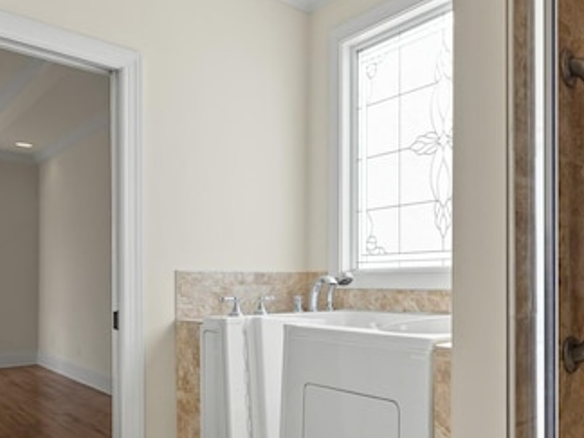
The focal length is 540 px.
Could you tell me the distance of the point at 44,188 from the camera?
6.68 metres

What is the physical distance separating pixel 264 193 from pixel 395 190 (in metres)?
0.68

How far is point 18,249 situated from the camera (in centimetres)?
674

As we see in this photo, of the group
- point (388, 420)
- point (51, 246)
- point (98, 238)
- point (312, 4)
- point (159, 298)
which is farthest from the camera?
point (51, 246)

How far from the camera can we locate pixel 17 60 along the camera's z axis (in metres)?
4.12

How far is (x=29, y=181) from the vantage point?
22.4 feet

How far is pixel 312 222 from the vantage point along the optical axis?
9.59 ft

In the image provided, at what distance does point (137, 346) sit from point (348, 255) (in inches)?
41.5

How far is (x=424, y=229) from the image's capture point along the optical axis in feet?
7.75

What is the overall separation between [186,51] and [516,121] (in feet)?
6.55

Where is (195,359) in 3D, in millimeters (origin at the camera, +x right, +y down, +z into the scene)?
(-372, 573, 2249)

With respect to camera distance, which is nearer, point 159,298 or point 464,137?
point 464,137

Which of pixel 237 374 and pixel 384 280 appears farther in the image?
pixel 384 280

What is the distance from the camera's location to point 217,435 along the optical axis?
2031mm

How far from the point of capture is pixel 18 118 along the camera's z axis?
17.6 feet

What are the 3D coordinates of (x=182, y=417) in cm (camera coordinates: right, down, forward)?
(-44, 83, 231)

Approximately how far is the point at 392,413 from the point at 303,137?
1918 mm

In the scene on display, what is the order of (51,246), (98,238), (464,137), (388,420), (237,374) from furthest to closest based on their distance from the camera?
(51,246), (98,238), (237,374), (388,420), (464,137)

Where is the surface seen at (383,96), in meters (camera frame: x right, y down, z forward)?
(0.46, -0.59, 2.65)

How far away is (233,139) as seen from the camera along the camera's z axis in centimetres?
272

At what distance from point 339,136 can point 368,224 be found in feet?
1.60

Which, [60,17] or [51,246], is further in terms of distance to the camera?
[51,246]

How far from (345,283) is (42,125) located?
3.99m
